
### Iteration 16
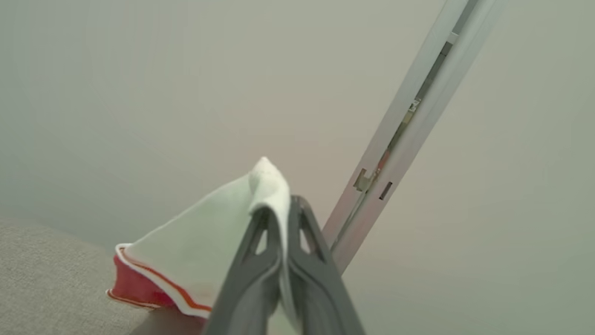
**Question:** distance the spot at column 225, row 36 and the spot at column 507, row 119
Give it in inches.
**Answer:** About 18.7 inches

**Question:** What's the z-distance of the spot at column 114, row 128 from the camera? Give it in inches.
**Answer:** About 22.3 inches


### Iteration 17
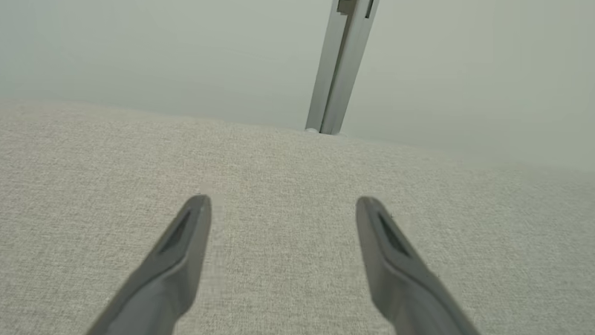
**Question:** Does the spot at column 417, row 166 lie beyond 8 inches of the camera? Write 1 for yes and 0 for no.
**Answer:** 1

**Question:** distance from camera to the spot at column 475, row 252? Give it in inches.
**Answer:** About 11.3 inches

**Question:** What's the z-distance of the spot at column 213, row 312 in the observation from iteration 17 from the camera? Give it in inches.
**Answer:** About 7.8 inches

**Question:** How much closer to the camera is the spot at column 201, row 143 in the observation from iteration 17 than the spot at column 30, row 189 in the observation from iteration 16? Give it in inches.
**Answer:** 8.7 inches

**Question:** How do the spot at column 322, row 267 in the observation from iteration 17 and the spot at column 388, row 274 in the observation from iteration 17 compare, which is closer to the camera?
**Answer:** The spot at column 388, row 274 in the observation from iteration 17

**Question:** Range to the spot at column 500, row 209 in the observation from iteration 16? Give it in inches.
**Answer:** About 25.9 inches

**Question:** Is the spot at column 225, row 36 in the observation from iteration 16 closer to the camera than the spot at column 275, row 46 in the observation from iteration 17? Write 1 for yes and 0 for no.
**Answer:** 1

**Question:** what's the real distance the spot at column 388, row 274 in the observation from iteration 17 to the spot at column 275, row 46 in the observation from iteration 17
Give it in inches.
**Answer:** About 25.1 inches

